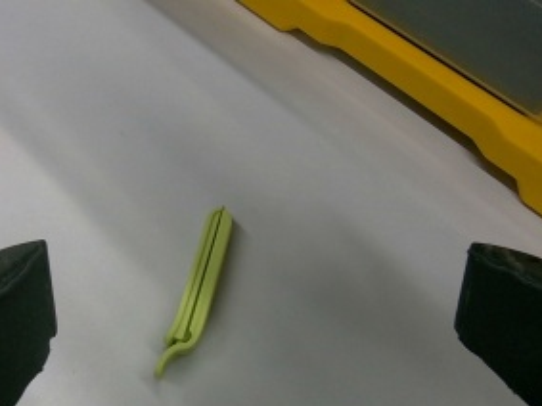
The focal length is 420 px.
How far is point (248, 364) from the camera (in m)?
0.151
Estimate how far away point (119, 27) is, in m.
0.219
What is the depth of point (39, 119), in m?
0.193
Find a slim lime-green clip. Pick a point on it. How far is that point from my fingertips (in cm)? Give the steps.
Where the fingertips would meet: at (252, 253), depth ≈ 11.2 cm
Slim lime-green clip: at (198, 286), depth ≈ 15.0 cm
Ahead = object depth - fingertip depth = 15.0 - 11.2 = 3.8 cm
Right of the fingertips ≈ -1.6 cm
Down from the fingertips ≈ 1.4 cm
Total distance = sqrt(ahead^2 + right^2 + down^2) = sqrt(3.8^2 + (-1.6)^2 + 1.4^2) = 4.4 cm
